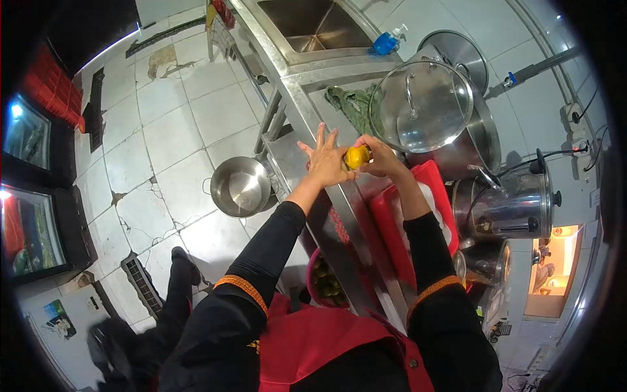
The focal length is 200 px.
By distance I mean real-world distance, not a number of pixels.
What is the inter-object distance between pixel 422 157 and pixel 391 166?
0.26 meters

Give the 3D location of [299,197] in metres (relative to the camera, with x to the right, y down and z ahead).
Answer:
(-0.019, 0.001, 0.380)

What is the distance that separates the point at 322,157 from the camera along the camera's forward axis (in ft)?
1.39

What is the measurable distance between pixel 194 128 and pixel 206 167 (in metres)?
0.29

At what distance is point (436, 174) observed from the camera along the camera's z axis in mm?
475

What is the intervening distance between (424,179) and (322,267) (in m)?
0.68

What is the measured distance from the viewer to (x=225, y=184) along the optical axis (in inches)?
44.98

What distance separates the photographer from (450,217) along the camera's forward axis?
19.11 inches

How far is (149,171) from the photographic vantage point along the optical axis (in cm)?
100.2

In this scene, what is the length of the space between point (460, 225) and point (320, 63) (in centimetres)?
67.5

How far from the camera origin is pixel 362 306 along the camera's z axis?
81.3 cm

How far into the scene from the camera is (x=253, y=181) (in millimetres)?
1190

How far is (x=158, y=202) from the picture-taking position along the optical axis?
1.02 metres

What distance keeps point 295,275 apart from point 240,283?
1.08m

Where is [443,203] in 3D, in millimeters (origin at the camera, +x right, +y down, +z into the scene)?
(384, 18, 483)

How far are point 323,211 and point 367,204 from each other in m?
0.38

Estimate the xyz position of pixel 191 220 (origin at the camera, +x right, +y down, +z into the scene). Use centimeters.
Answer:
(-73.0, 14.3, 108.6)

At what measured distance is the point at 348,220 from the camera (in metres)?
0.50
